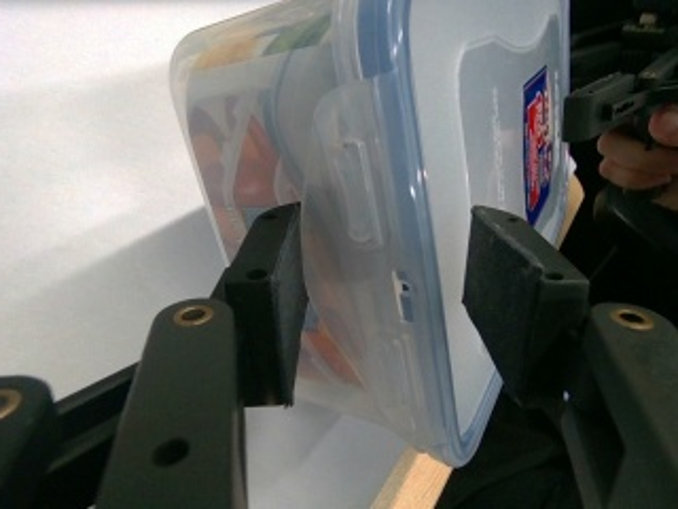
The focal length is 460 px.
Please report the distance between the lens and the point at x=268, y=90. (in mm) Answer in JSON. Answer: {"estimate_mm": 108}
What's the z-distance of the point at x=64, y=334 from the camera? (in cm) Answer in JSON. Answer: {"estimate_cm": 12.9}
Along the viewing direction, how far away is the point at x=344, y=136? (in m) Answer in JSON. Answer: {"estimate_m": 0.098}
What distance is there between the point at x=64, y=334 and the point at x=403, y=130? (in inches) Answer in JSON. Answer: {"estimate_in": 4.2}
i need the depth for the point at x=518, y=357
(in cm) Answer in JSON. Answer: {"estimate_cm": 8.3}
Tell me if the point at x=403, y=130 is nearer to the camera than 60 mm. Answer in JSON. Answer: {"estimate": false}
